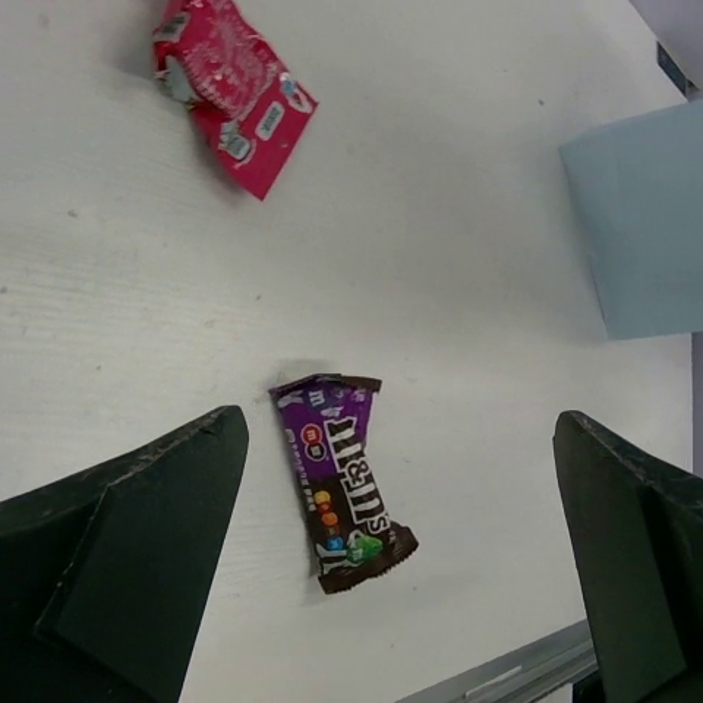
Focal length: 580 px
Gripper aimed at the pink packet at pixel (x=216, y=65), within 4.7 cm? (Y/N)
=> N
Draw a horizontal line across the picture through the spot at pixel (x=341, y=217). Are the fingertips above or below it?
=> below
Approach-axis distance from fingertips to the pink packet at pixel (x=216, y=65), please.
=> ~19.6 cm
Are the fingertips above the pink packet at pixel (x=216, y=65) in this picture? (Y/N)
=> N
